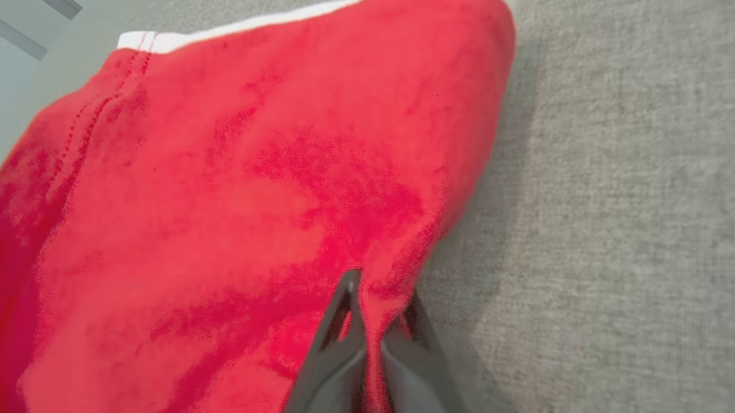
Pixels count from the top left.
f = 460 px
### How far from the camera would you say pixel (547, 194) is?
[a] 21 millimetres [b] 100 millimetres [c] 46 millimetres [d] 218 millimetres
b

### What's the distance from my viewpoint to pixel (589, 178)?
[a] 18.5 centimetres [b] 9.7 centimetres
b

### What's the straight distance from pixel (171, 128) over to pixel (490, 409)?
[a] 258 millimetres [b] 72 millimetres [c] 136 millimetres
c

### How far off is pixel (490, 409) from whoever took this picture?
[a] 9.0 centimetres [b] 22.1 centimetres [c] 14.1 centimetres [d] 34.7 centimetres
a

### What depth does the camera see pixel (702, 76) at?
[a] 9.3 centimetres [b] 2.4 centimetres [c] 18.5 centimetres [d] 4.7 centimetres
a

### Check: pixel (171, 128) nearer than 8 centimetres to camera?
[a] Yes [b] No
b

